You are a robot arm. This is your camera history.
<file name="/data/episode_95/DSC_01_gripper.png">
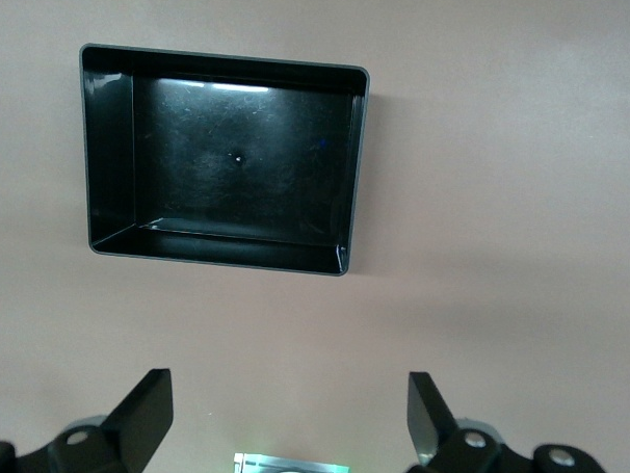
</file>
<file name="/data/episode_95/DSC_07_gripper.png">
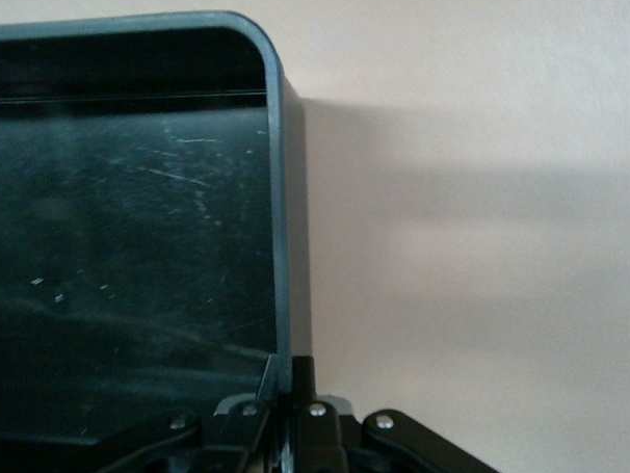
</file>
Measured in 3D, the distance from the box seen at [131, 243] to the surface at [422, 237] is 6.4 in.
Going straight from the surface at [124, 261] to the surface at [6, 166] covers 3.2 in.
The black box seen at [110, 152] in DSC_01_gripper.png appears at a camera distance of 20.2 in.
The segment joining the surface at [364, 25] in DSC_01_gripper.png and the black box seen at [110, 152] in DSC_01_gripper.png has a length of 14.3 in.
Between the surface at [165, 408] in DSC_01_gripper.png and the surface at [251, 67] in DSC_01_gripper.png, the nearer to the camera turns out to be the surface at [165, 408] in DSC_01_gripper.png.
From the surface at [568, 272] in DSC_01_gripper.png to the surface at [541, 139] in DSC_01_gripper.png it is 7.9 in.
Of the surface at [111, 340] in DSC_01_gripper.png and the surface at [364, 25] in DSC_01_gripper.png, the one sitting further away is the surface at [111, 340] in DSC_01_gripper.png.
